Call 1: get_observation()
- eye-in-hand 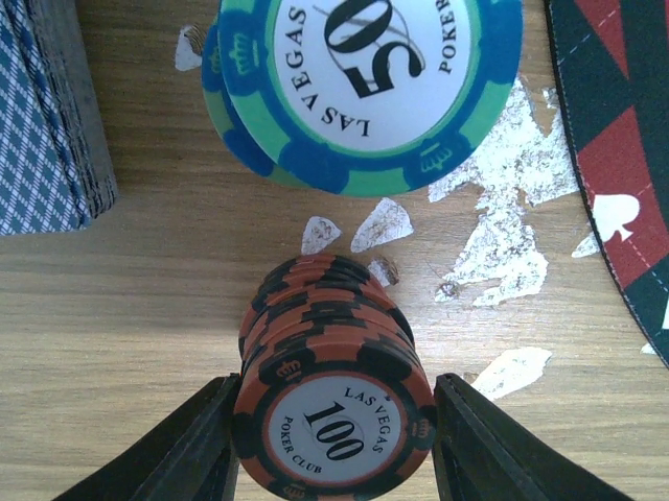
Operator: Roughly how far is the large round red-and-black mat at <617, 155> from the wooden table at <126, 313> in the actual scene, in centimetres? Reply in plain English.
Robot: My estimate is 13.5 centimeters.
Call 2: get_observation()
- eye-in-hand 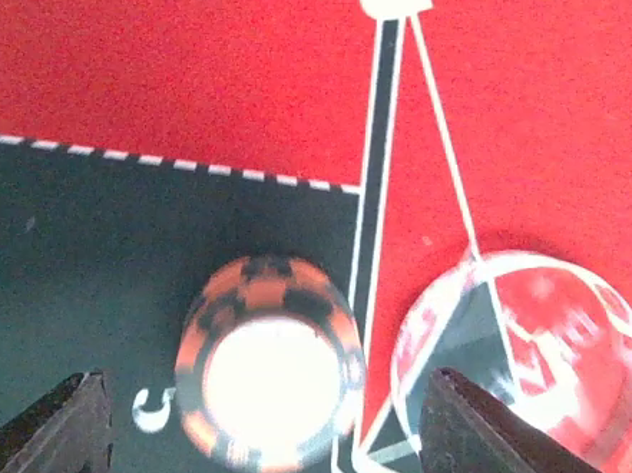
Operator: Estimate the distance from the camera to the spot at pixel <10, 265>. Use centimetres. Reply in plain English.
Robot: Looks like 11.9 centimeters.
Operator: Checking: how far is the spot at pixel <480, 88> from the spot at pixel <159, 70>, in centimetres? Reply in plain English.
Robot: 7.3 centimeters
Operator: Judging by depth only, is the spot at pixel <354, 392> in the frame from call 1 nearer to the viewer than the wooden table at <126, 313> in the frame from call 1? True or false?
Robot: true
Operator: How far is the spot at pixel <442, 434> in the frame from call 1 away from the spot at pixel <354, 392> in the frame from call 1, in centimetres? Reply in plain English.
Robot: I get 2.8 centimeters.
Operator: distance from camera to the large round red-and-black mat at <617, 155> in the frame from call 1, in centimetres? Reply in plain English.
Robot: Close to 10.3 centimeters.
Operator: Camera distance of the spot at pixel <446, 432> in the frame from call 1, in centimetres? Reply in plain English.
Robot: The spot at pixel <446, 432> in the frame from call 1 sits about 8.6 centimeters away.
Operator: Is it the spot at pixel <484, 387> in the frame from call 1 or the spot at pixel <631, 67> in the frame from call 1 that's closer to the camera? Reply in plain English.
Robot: The spot at pixel <631, 67> in the frame from call 1 is closer.
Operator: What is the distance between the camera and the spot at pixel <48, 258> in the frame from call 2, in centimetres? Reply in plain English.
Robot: Its depth is about 12.0 centimeters.
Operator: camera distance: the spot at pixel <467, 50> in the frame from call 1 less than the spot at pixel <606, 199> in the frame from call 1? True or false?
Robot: true
